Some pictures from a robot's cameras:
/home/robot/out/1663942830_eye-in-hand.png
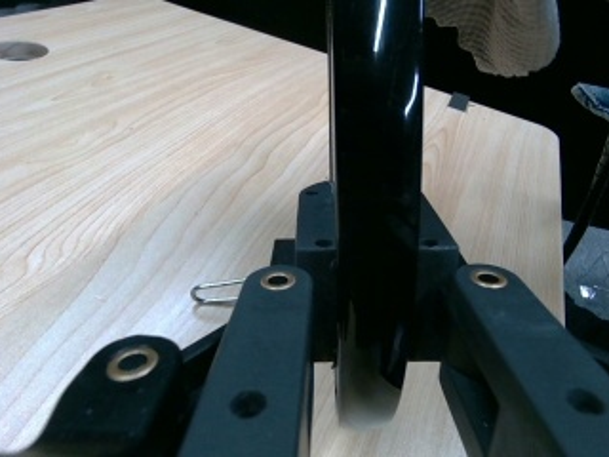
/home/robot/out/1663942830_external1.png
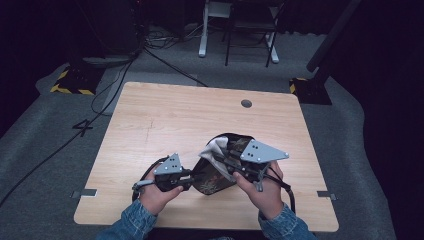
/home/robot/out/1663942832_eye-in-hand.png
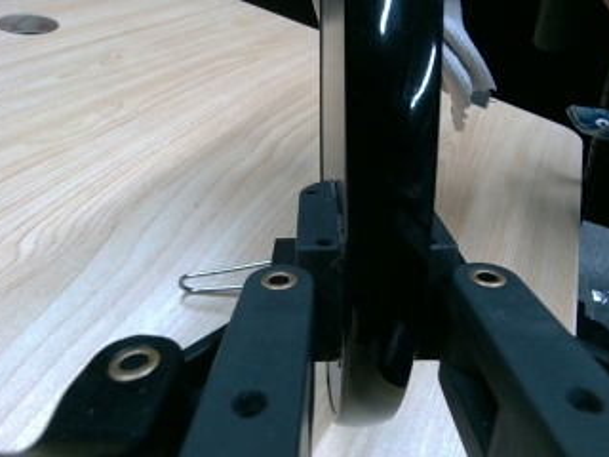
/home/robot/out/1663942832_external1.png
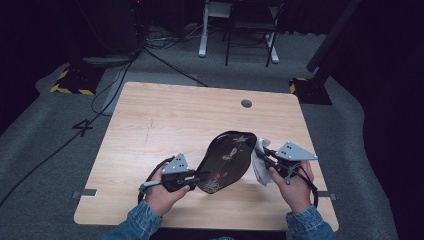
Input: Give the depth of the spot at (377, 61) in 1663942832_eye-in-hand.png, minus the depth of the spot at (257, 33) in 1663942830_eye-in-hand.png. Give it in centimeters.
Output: -48.2 cm
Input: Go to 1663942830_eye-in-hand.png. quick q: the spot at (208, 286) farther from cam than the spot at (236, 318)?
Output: Yes
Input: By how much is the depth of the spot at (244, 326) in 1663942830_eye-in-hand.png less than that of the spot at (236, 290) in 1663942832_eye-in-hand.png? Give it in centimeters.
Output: 15.3 cm
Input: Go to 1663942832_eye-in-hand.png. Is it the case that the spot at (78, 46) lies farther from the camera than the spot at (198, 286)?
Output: Yes
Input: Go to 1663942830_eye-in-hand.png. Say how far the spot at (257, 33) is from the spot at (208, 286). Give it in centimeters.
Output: Approximately 42.8 cm
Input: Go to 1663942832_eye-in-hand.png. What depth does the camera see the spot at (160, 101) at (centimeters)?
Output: Approximately 34.1 cm
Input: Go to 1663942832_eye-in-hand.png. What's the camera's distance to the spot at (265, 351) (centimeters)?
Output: Approximately 6.0 cm
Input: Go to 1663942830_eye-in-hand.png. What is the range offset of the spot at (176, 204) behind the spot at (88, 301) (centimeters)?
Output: Approximately 6.3 cm
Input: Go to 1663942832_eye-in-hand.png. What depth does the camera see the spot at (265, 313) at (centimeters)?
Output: Approximately 6.8 cm
